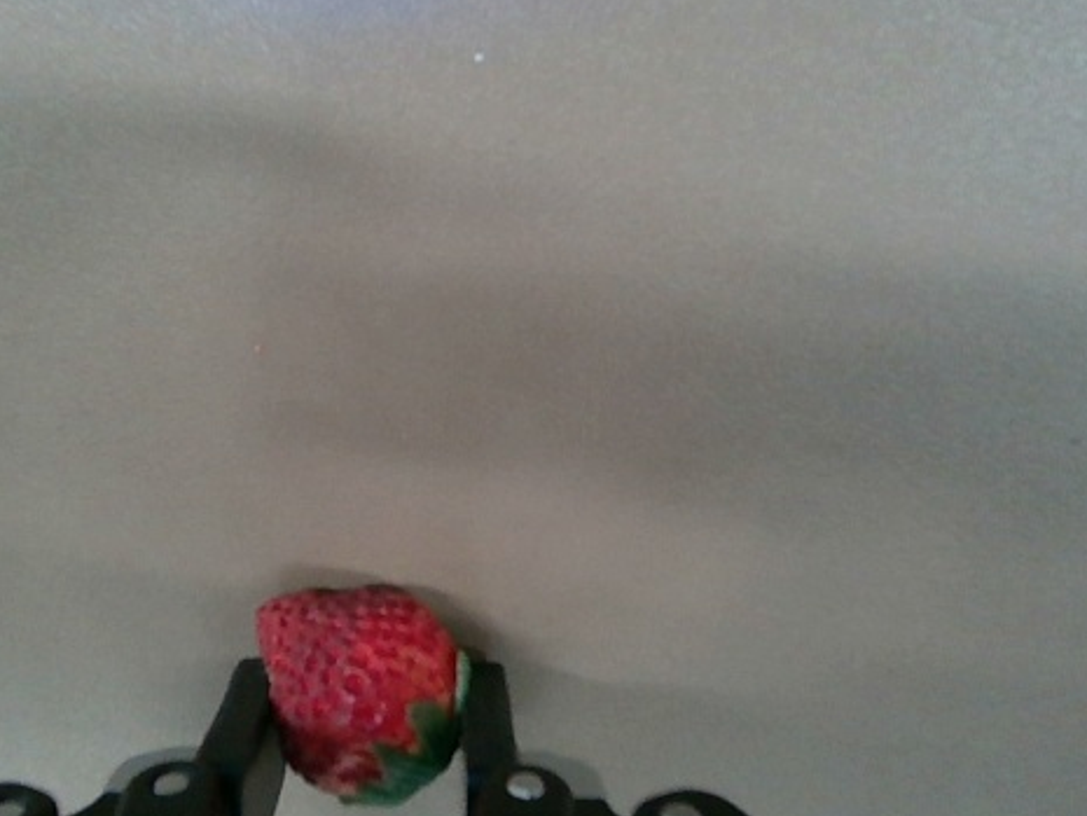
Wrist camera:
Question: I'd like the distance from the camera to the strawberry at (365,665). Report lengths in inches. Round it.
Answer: 5 in

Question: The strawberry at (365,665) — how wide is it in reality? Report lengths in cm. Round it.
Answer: 3 cm

